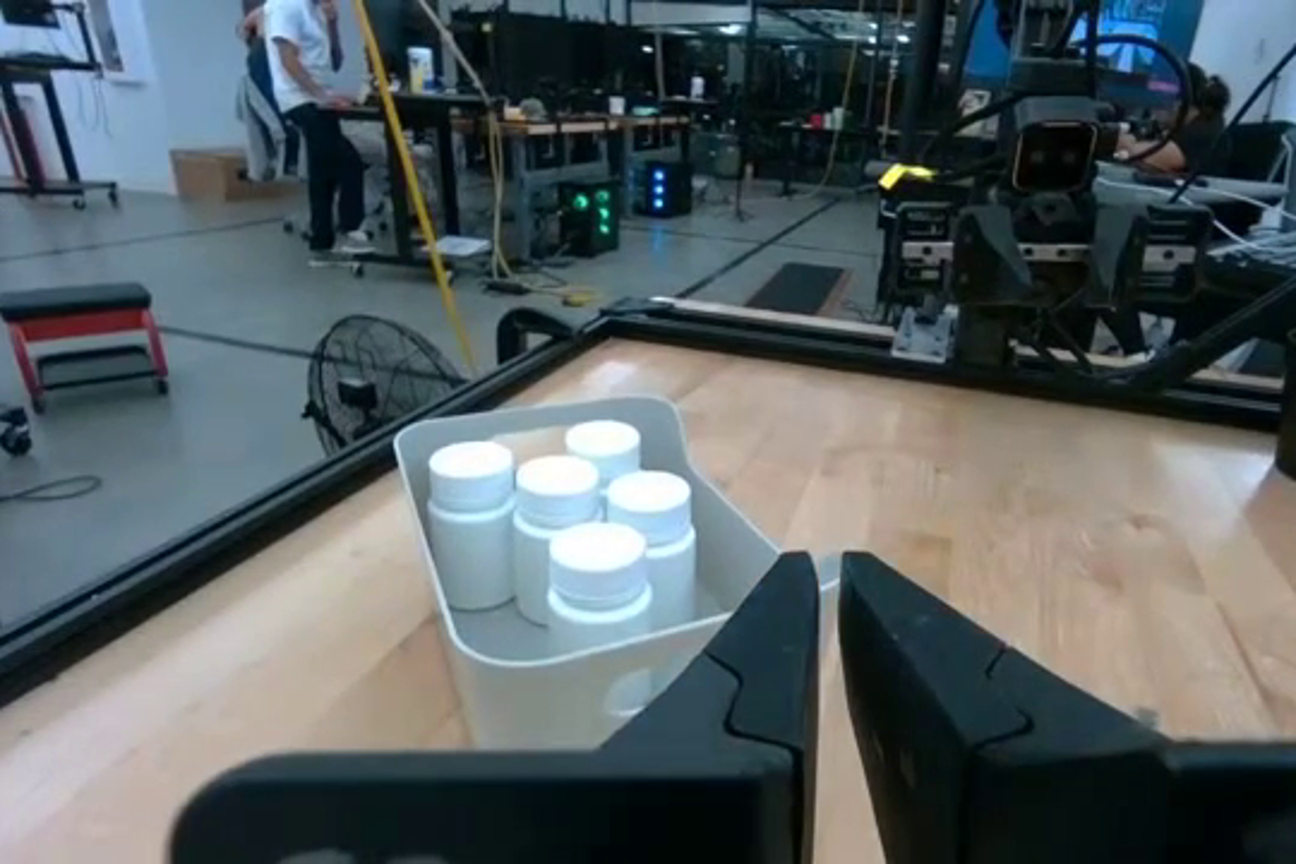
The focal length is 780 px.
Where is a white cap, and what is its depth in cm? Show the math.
Pixel: (651, 493)
Edge pixels: (608, 507), (690, 507)
Size in pixels = 690 - 608 = 82 px
True size ≈ 3.5 cm
Distance = focal length × true size / size in pixels = 780 × 3.5 / 82 = 33.3 cm
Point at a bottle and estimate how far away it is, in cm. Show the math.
Pixel: (469, 507)
Edge pixels: (469, 442), (472, 608)
Size in pixels = √((472 - 469)² + (608 - 442)²) = 166 px
True size ≈ 7.7 cm
Distance = focal length × true size / size in pixels = 780 × 7.7 / 166 = 36.2 cm
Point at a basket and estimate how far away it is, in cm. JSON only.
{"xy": [534, 694], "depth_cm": 22.5}
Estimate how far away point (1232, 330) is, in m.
0.646
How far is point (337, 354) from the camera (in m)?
1.819
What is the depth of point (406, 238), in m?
4.606
